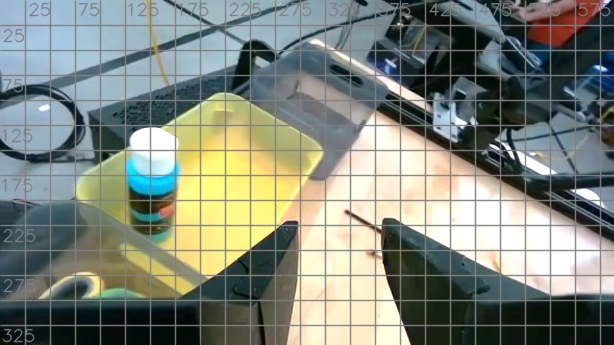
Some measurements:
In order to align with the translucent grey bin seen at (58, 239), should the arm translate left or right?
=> Left
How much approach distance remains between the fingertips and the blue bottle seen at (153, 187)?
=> 3.8 inches
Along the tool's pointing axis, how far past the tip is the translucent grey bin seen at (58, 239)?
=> 2.2 inches
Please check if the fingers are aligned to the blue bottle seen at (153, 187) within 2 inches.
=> No
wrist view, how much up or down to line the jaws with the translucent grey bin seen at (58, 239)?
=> Down by 1.5 inches
